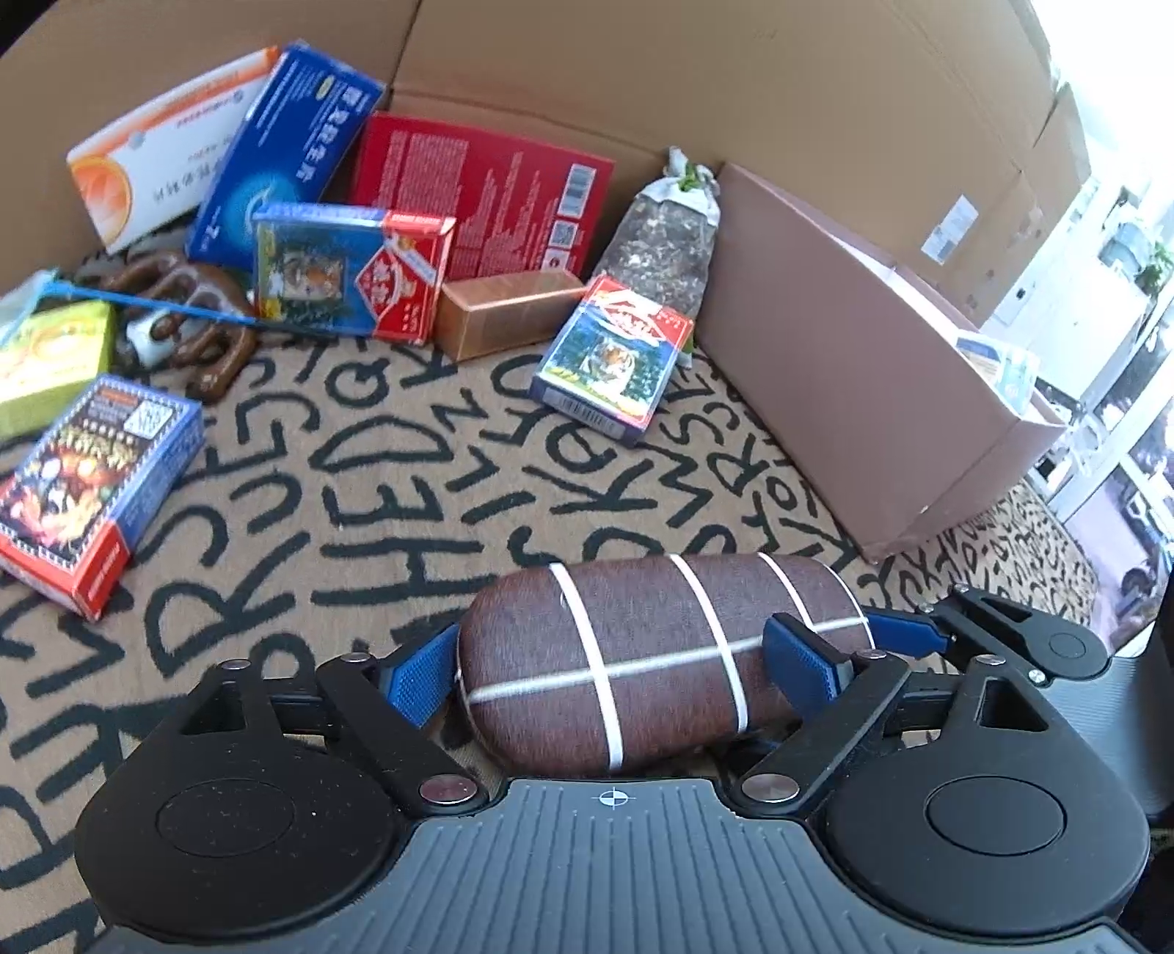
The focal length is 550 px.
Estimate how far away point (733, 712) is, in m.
0.132
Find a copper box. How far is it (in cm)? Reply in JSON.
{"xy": [514, 309], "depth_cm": 24.7}
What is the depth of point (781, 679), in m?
0.124
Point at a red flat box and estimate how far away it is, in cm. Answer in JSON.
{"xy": [485, 191], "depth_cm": 23.7}
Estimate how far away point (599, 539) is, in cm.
21.2
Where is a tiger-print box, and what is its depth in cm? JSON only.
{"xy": [610, 360], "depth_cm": 26.4}
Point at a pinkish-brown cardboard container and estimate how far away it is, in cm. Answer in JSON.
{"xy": [866, 368], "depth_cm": 26.5}
